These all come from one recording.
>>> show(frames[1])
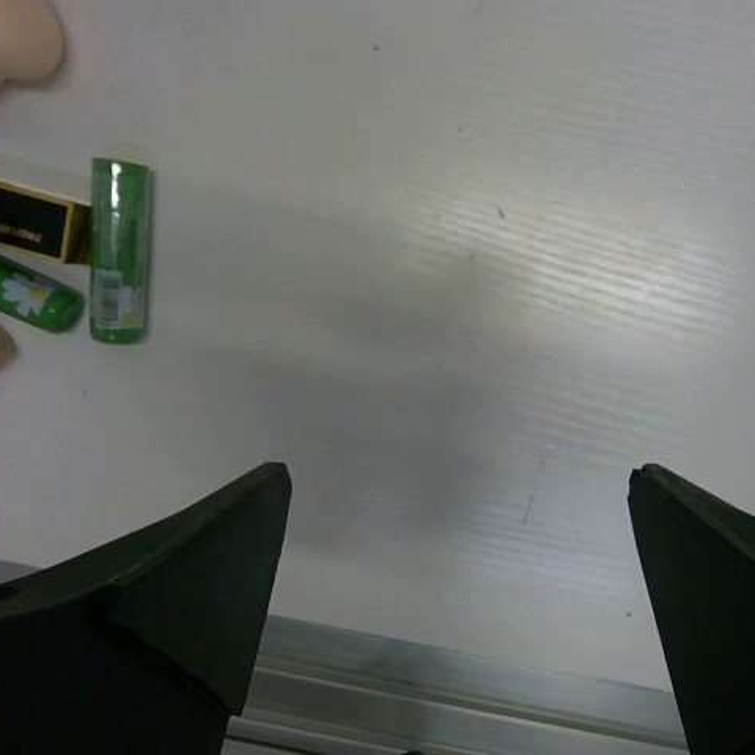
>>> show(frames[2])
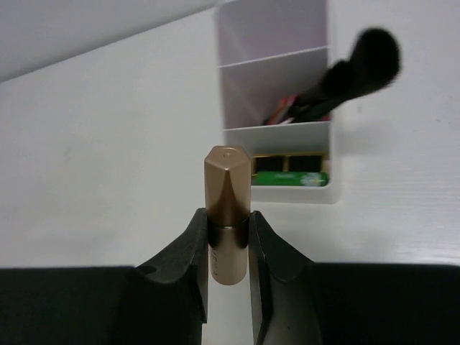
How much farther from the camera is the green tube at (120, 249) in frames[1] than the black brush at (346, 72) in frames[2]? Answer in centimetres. 5.9 cm
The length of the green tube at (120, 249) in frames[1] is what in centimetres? approximately 6.6 cm
